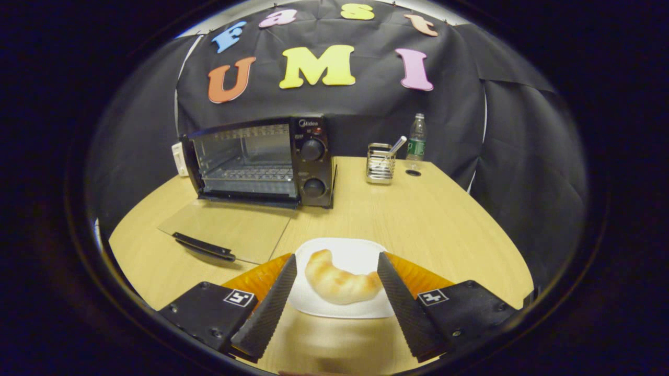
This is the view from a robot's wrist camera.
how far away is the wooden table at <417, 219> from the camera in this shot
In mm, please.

It's roughly 300 millimeters from the lens.

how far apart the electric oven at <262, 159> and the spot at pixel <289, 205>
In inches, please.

Roughly 9.6 inches.

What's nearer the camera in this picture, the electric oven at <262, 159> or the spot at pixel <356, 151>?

The electric oven at <262, 159> is nearer.

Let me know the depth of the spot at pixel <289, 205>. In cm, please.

About 30.8 centimeters.

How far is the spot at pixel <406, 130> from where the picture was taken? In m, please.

Looks like 0.663 meters.

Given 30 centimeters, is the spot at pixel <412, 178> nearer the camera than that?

no

